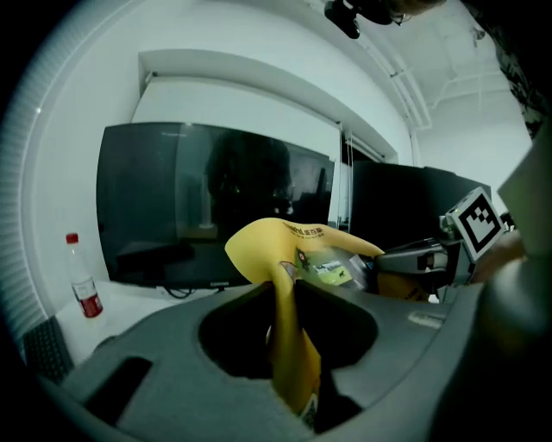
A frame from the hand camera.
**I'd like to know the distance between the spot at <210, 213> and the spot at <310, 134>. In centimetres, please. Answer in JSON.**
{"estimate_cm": 75.5}

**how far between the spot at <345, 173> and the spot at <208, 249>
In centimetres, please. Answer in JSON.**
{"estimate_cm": 128.2}

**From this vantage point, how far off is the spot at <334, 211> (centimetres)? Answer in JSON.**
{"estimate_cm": 83.7}

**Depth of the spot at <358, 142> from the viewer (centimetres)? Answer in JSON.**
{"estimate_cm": 94.1}

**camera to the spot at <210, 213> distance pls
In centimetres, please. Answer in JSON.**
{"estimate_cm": 24.8}

